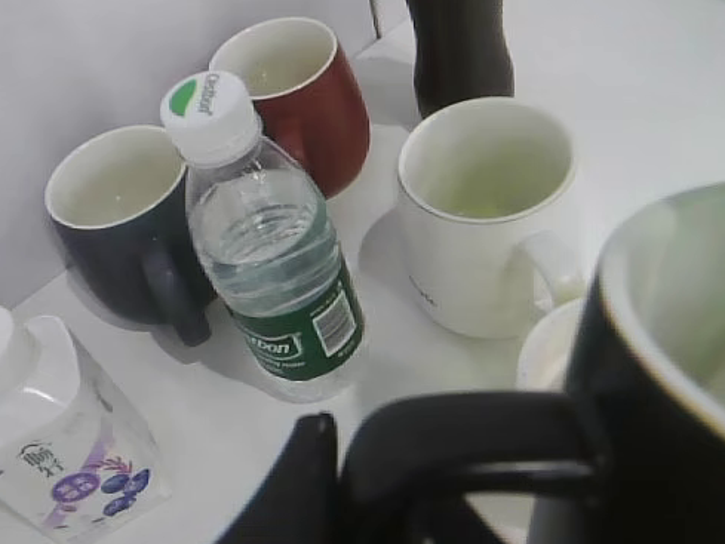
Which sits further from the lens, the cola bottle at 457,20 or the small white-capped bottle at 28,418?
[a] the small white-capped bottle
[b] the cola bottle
[b]
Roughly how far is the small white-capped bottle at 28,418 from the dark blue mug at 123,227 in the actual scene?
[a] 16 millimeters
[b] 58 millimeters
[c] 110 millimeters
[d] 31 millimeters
[c]
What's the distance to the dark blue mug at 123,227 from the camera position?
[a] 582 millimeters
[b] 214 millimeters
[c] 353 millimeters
[c]
